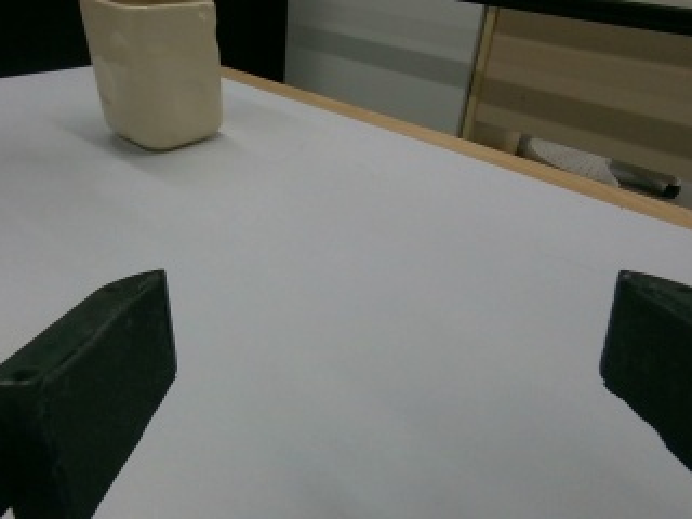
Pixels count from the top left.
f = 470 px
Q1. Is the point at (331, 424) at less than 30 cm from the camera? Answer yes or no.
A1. Yes

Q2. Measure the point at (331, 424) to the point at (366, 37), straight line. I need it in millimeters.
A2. 1576 mm or so.

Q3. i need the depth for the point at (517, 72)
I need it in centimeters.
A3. Estimated at 135.8 cm.

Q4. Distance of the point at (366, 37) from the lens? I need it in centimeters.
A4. I'd say 154.2 cm.

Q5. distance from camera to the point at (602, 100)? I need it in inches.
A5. It's about 49.5 in away.

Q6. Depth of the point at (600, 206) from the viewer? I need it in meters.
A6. The camera is 0.362 m from the point at (600, 206).

